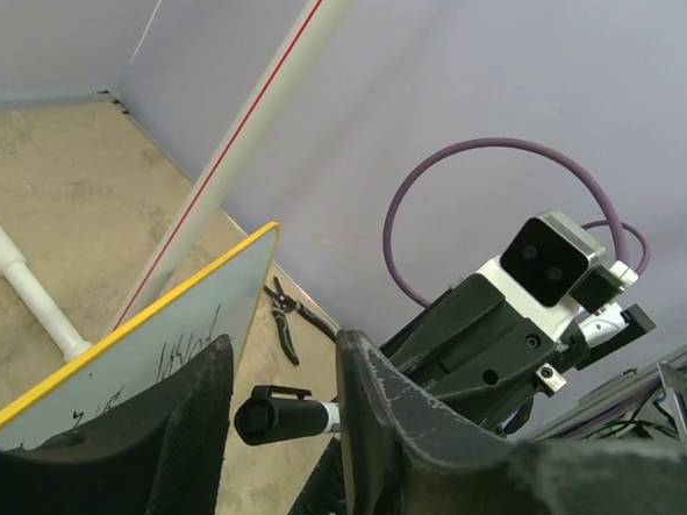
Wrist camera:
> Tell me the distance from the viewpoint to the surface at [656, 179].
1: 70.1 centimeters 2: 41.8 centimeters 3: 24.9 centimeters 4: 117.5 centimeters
1
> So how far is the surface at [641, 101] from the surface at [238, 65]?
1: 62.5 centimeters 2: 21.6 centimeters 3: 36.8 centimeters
1
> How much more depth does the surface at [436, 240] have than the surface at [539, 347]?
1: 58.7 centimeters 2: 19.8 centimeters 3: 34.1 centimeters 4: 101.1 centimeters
1
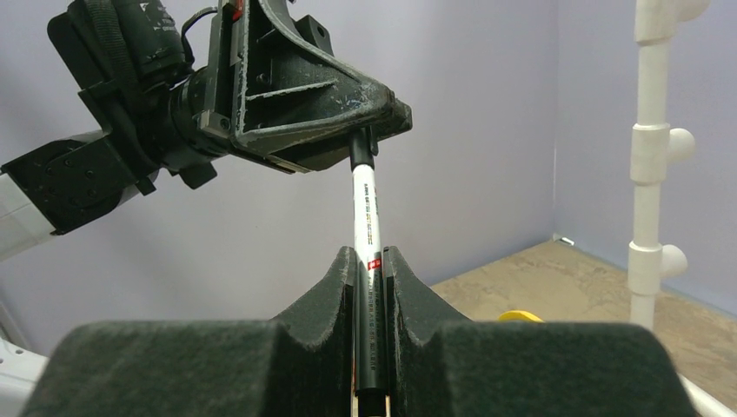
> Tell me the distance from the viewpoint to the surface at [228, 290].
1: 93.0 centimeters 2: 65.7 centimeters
2
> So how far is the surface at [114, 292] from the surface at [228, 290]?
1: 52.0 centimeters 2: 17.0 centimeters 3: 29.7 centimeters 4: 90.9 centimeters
2
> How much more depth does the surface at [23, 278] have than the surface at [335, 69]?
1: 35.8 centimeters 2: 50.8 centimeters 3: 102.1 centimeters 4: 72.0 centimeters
1
